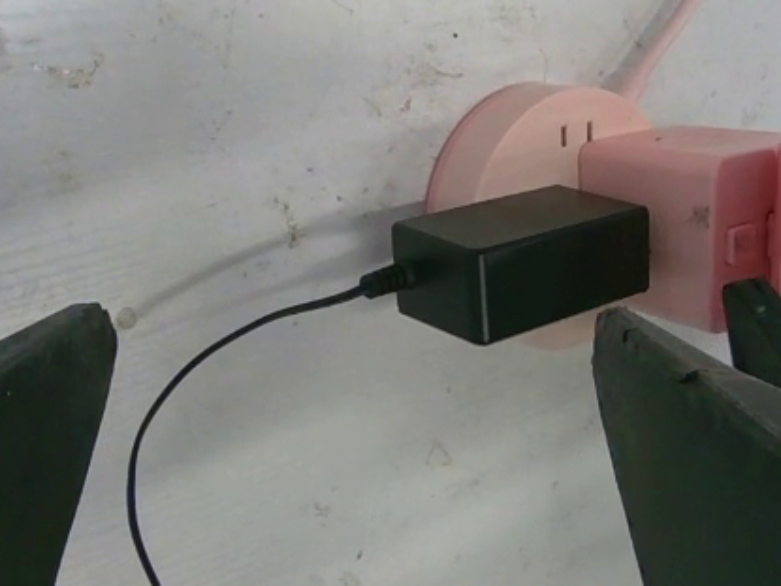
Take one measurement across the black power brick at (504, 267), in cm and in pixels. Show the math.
Physical span ~ 8.1 cm
Opposite edges: (396, 293), (648, 235)
Apparent span = sqrt((648 - 396)**2 + (293 - 235)**2) = 259 px
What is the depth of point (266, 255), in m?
0.28
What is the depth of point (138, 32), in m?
0.24
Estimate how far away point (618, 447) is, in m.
0.13
